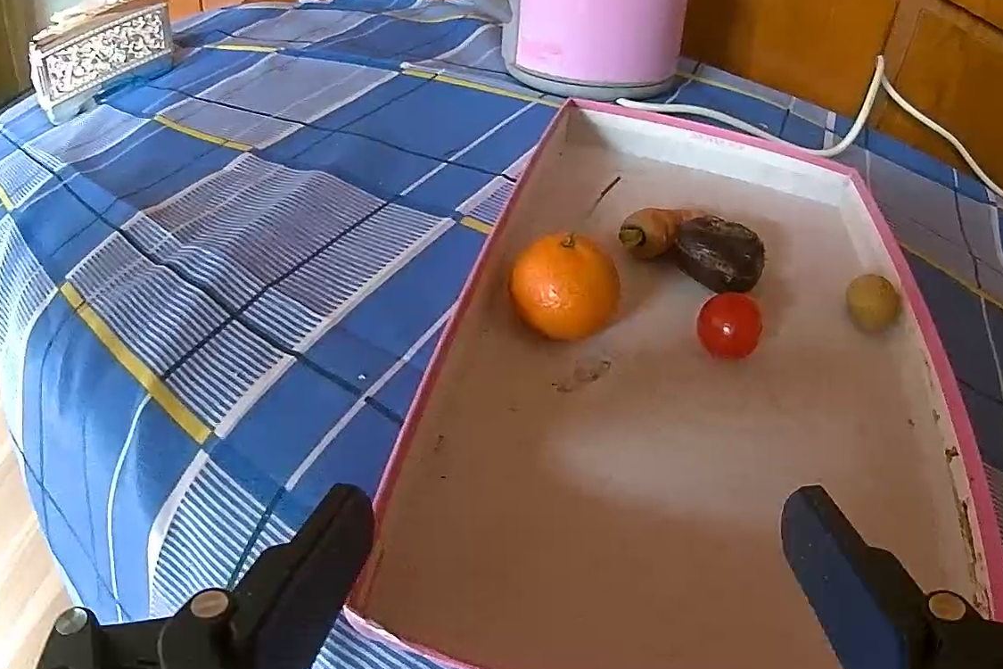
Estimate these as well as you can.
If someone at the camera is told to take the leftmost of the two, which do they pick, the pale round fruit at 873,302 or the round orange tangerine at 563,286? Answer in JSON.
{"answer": "the round orange tangerine"}
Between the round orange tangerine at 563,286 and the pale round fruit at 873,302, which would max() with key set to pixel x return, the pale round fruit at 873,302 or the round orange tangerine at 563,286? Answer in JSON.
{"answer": "the pale round fruit"}
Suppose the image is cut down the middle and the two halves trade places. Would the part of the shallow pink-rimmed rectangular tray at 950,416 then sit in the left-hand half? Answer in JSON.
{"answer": "yes"}
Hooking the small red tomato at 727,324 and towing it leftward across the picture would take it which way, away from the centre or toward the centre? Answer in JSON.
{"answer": "toward the centre"}
